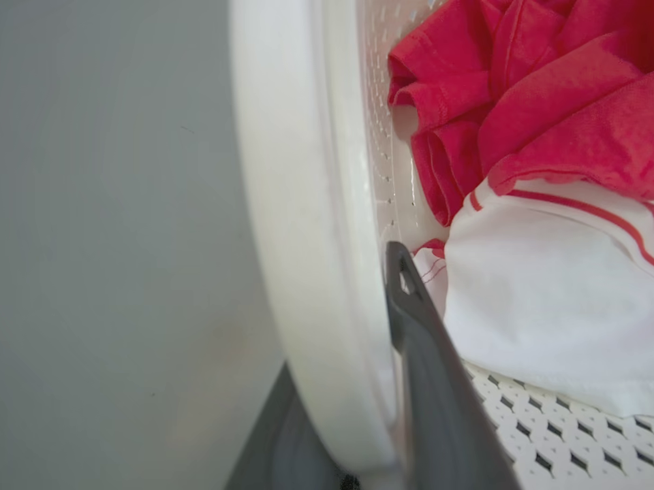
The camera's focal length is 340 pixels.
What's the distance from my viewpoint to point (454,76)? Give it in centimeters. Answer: That's 13.4 cm.
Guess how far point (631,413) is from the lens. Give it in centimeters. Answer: Depth: 12.3 cm.
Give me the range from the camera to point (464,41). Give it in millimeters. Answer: About 130 mm from the camera.
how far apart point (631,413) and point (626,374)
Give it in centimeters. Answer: 1.6 cm or so.
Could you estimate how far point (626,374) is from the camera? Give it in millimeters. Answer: Maybe 125 mm.
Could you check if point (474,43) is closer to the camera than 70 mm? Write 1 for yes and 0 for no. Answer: 0
